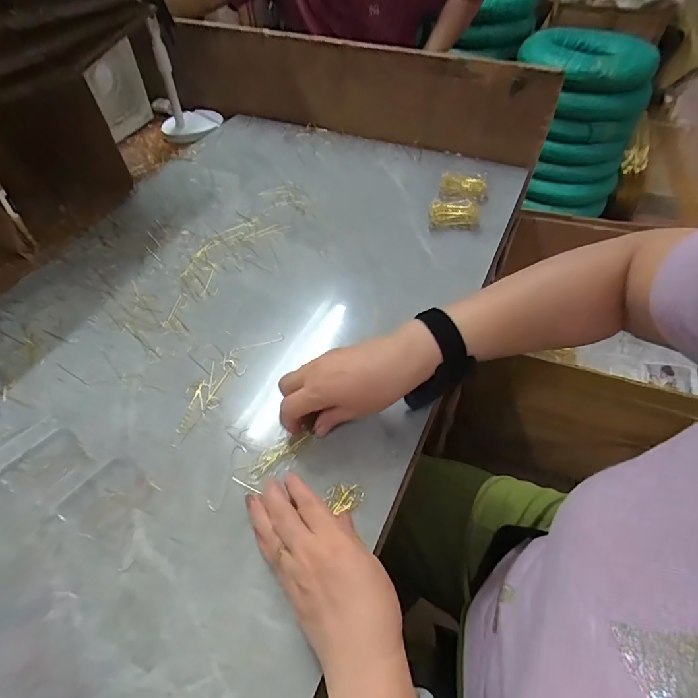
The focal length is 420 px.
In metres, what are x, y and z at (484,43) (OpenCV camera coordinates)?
(0.541, -1.216, 1.740)

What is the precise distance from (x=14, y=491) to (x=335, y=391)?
1.028 feet

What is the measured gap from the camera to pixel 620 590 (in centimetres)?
21.6

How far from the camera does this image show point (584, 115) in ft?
4.773

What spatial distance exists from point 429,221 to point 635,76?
4.480ft

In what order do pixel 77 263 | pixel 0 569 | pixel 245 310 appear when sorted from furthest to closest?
pixel 77 263 > pixel 245 310 > pixel 0 569

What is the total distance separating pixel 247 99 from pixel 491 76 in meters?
0.521

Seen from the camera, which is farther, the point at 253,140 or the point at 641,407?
the point at 253,140

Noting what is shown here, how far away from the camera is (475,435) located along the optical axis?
0.739 m

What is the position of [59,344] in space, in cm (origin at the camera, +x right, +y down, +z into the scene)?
(-34.4, -0.5, 50.2)

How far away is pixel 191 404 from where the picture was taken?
437mm

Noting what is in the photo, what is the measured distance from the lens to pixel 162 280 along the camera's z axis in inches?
22.55

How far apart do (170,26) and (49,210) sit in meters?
0.409

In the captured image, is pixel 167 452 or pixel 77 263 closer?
pixel 167 452

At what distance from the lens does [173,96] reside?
2.884ft

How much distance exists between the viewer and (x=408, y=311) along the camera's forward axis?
522 mm

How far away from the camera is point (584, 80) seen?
137.5 centimetres

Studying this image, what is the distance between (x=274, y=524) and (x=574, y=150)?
1.754m

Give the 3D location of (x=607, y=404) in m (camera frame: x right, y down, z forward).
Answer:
(0.351, 0.076, 0.574)

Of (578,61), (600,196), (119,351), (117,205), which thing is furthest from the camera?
(600,196)

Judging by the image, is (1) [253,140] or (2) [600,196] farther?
(2) [600,196]

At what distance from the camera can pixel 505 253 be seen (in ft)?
2.455

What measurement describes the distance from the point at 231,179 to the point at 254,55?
29.7cm
